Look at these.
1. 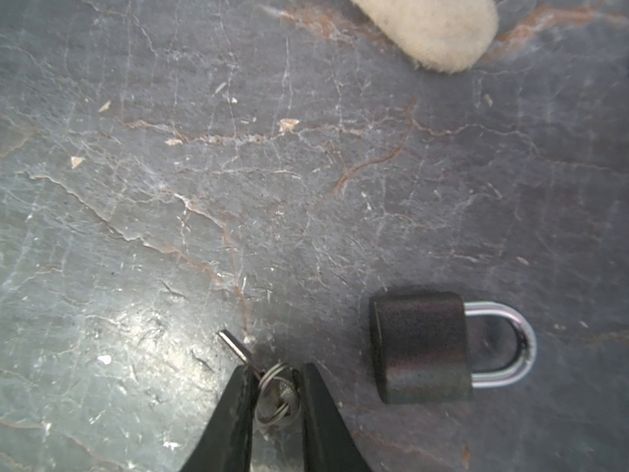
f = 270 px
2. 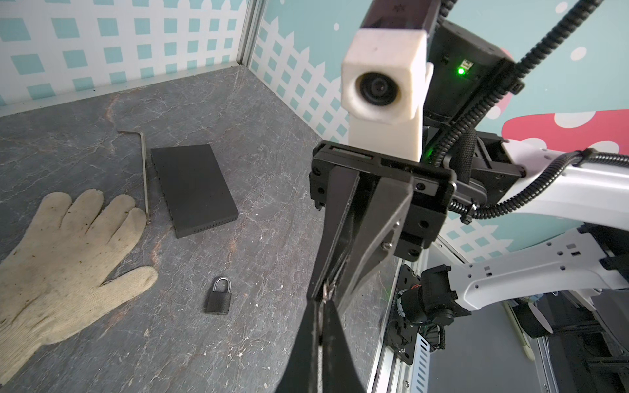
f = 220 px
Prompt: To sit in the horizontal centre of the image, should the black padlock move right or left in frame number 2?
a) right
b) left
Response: a) right

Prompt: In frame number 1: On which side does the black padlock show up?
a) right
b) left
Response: a) right

